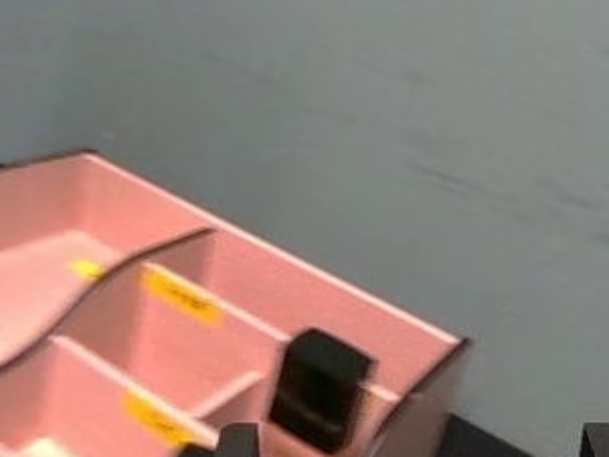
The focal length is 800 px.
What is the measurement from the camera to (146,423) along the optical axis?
37.1 centimetres

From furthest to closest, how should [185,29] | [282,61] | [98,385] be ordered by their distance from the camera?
[185,29]
[282,61]
[98,385]

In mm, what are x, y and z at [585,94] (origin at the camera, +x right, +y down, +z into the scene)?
(176, -84, 480)

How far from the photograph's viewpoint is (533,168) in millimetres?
512

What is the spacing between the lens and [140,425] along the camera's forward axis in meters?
0.373

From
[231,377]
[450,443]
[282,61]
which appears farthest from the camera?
[282,61]

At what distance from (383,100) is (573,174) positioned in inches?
5.66

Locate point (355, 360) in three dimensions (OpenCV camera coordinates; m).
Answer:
(0.023, 0.058, 0.350)

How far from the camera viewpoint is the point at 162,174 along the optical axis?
695 mm

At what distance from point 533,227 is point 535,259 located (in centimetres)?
2.3

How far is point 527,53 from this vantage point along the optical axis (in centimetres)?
49.4

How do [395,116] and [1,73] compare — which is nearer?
[395,116]

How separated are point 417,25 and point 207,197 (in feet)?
0.785

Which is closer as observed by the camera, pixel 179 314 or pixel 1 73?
pixel 179 314

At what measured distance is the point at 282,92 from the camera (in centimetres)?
60.6

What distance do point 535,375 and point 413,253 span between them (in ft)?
0.397

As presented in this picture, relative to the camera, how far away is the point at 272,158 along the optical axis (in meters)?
0.628

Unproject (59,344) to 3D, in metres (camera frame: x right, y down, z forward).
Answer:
(-0.115, 0.055, 0.392)

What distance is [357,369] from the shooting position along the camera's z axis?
34.4 cm

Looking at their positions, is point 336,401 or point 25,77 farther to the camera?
point 25,77

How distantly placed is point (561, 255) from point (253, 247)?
20.7 cm

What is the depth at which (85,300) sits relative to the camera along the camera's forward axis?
403 mm

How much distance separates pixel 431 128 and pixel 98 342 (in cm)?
26.2
